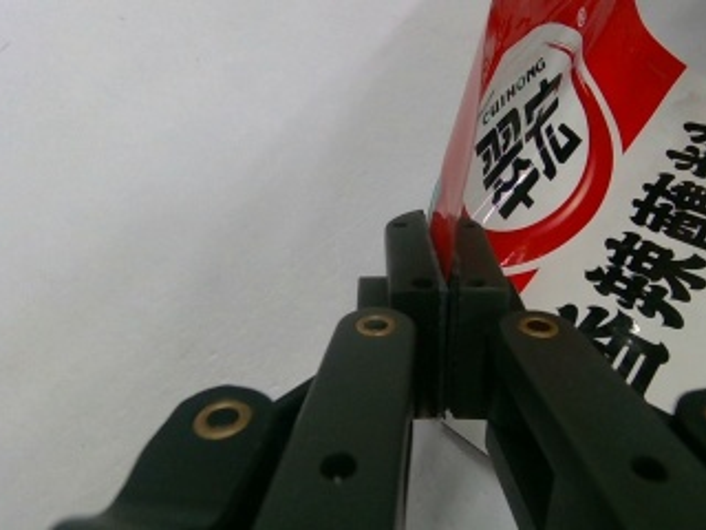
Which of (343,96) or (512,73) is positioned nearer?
(512,73)

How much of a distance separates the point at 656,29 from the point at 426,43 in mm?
92

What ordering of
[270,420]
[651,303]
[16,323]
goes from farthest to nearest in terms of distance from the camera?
1. [16,323]
2. [651,303]
3. [270,420]

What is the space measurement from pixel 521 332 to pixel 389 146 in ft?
0.329

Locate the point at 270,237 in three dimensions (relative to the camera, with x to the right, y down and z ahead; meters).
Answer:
(-0.024, -0.008, 0.145)

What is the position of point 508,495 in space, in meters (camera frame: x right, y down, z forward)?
(0.025, 0.037, 0.074)

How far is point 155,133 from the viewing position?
0.167m

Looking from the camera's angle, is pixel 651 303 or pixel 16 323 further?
pixel 16 323

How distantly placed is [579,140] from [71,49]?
186mm

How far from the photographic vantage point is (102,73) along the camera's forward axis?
0.595ft

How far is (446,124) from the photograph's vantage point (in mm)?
161

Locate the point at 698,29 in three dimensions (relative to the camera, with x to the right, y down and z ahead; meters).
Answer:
(0.137, -0.094, 0.177)

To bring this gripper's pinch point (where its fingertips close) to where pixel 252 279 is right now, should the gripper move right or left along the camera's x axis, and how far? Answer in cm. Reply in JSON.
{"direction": "left", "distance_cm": 4.3}

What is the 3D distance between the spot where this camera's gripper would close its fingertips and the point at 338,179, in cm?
5.5

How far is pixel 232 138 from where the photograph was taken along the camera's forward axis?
16.4 cm

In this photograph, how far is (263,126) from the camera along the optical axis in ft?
0.543

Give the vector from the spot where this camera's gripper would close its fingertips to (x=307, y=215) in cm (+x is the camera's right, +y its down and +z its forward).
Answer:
(-2.8, -1.1, 4.1)

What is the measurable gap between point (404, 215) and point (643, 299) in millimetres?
66

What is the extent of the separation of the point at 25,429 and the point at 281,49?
0.144 metres

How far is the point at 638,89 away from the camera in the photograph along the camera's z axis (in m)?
0.153

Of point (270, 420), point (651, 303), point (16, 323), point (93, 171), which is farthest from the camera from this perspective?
point (93, 171)

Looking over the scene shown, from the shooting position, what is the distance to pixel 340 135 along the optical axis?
0.531 ft

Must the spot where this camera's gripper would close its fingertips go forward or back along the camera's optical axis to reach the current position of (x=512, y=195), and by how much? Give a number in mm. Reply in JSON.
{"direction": "forward", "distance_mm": 29}

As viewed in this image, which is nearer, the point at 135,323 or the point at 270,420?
the point at 270,420

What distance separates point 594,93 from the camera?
150 mm

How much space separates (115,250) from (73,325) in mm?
24

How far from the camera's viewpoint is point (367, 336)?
0.075 m
